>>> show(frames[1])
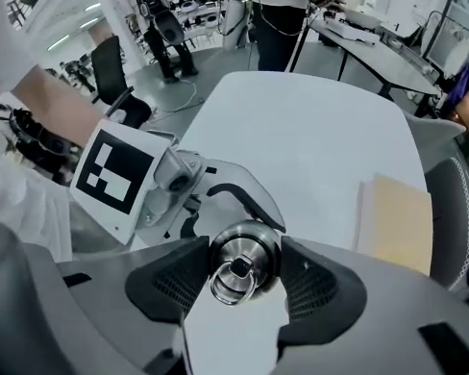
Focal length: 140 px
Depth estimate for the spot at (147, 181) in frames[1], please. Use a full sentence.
Looking through the camera, the spot at (147, 181) in frames[1] is about 10.3 centimetres away.
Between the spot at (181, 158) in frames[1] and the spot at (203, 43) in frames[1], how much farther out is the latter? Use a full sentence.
The spot at (203, 43) in frames[1] is more remote from the camera than the spot at (181, 158) in frames[1] by 208.1 centimetres.
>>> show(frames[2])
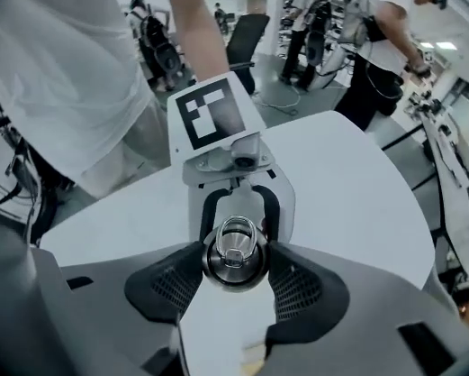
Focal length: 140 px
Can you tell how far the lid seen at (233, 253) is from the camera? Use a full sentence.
From the viewpoint of this photo, the lid seen at (233, 253) is 9.0 centimetres away.
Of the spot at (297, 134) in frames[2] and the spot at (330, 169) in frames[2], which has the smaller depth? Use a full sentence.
Measured from the camera, the closer of the spot at (297, 134) in frames[2] and the spot at (330, 169) in frames[2] is the spot at (330, 169) in frames[2].
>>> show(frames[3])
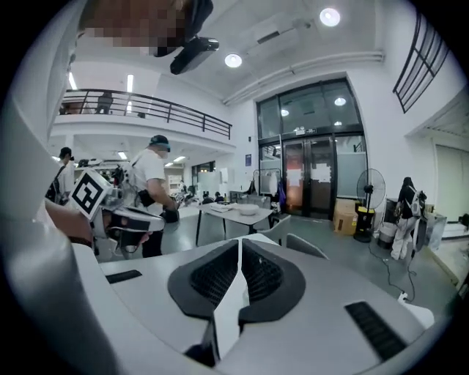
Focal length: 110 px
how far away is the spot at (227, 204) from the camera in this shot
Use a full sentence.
The range from the camera to the spot at (227, 204) is 175.7 centimetres.
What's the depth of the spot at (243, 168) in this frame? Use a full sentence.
By my estimate, the spot at (243, 168) is 431.7 centimetres from the camera.
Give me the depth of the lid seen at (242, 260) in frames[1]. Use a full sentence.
Along the camera's viewing axis, the lid seen at (242, 260) in frames[1] is 8.9 centimetres out.
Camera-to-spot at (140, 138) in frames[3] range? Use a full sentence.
The camera depth at the spot at (140, 138) in frames[3] is 226.5 centimetres.
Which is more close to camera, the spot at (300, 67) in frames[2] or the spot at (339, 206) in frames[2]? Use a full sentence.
Weighing the spot at (300, 67) in frames[2] against the spot at (339, 206) in frames[2] for camera distance, the nearer is the spot at (339, 206) in frames[2].
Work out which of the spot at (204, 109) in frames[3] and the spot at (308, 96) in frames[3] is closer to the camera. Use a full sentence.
For the spot at (204, 109) in frames[3] versus the spot at (308, 96) in frames[3], closer to the camera is the spot at (308, 96) in frames[3].
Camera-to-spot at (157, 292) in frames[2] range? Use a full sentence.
The estimated depth of the spot at (157, 292) in frames[2] from the camera is 5.4 centimetres.
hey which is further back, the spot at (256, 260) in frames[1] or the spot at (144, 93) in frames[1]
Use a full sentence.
Given the spot at (256, 260) in frames[1] and the spot at (144, 93) in frames[1], the farther one from the lens is the spot at (144, 93) in frames[1].
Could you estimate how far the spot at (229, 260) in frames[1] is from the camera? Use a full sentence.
The camera sees the spot at (229, 260) in frames[1] at a depth of 9.4 centimetres.
